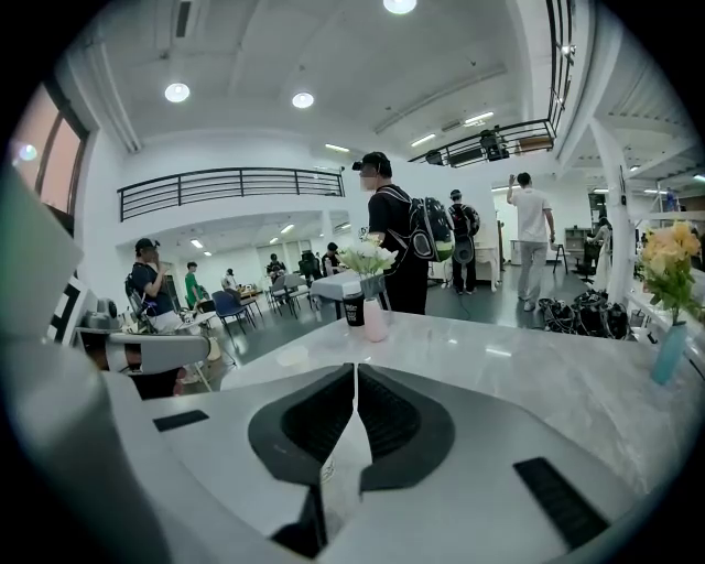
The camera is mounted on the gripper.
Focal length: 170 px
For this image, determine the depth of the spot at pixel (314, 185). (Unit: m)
It's roughly 4.446 meters from the lens.

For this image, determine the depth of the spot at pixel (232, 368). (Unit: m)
It's roughly 1.584 meters from the lens.

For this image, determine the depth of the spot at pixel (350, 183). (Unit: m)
It's roughly 4.534 meters from the lens.

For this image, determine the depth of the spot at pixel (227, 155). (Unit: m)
It's roughly 2.890 meters from the lens.

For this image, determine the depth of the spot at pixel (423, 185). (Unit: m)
It's roughly 3.092 meters from the lens.

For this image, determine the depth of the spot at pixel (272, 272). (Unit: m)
It's roughly 4.001 meters from the lens.

